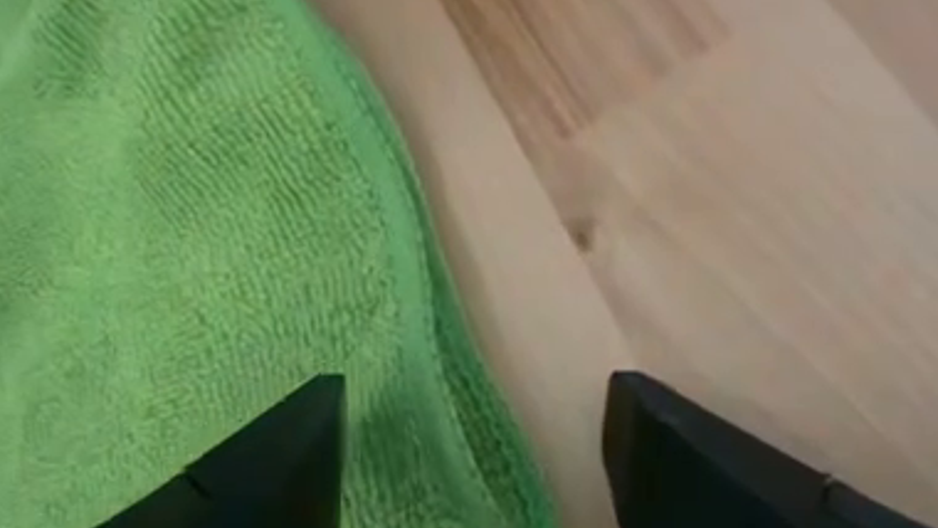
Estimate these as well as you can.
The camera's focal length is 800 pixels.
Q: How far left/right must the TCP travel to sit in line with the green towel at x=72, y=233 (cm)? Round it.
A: Close to 8 cm to the left.
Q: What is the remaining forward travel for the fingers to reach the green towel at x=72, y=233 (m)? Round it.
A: Around 0.05 m to go.
